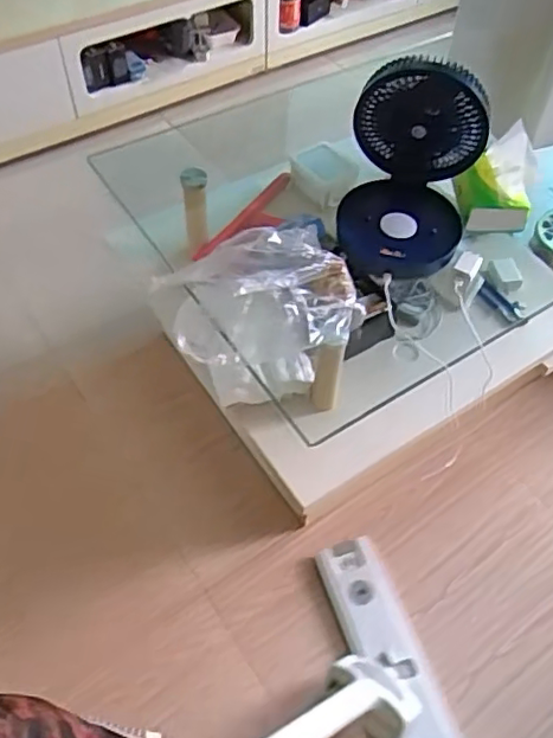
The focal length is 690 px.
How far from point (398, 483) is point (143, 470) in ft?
1.640

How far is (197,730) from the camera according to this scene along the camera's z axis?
3.522ft

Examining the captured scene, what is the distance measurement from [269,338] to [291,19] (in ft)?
5.345

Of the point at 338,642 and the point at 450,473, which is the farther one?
the point at 450,473

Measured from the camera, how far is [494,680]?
1.140m

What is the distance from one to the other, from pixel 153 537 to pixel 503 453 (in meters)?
0.702

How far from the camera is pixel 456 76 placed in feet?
2.967

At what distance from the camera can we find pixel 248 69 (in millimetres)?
2207

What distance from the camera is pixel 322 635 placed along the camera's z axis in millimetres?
1163

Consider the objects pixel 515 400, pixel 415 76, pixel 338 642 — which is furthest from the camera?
pixel 515 400

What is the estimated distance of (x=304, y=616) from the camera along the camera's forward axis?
118.2cm

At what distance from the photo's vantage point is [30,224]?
1.834 m

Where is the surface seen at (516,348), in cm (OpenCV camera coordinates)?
(42.1, -3.5, 119.7)

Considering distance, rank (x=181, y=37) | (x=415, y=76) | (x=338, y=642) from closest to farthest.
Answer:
(x=415, y=76), (x=338, y=642), (x=181, y=37)

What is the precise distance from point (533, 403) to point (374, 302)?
535 mm

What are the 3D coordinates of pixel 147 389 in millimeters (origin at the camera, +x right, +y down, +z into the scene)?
(-265, 40, 1441)

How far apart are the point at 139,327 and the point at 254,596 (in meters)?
0.605

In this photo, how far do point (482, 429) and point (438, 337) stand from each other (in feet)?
0.966

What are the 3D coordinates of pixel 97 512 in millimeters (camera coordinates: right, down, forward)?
(-348, 279, 1385)

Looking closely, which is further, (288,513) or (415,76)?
(288,513)

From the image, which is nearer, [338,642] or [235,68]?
[338,642]

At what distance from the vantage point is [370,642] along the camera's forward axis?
44.84 inches

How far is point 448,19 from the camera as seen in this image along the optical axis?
2.507 meters
